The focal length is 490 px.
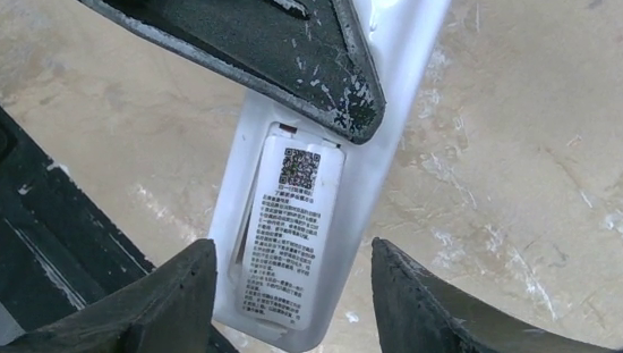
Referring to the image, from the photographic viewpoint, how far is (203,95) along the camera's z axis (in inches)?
14.24

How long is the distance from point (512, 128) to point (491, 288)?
10.4 centimetres

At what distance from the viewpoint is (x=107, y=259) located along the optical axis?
36.5 cm

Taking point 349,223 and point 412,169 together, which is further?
point 412,169

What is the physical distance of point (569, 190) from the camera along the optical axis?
12.37 inches

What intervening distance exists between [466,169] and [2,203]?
1.164 feet

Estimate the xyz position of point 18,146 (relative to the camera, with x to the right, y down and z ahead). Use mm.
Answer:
(-236, -24, 387)

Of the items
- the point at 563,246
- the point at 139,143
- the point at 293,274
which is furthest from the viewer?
the point at 139,143

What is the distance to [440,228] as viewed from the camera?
0.33m

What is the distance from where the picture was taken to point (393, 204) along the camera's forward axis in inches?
13.08

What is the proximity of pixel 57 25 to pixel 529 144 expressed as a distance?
0.37m

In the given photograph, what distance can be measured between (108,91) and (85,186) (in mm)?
76

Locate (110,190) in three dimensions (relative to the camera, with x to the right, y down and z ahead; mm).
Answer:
(-153, 10, 369)

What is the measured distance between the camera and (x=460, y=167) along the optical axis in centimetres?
32.7

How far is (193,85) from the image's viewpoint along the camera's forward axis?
364 mm

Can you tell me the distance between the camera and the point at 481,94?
32.8cm

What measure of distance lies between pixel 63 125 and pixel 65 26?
0.266 ft

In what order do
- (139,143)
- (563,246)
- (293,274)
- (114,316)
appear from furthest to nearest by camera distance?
(139,143) > (563,246) > (293,274) > (114,316)

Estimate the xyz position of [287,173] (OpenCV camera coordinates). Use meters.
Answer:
(-0.007, -0.001, 0.141)

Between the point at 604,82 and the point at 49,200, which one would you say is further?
the point at 49,200

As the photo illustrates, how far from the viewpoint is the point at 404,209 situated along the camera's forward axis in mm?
330

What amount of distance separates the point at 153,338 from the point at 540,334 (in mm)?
63

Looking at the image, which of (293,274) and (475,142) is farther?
(475,142)
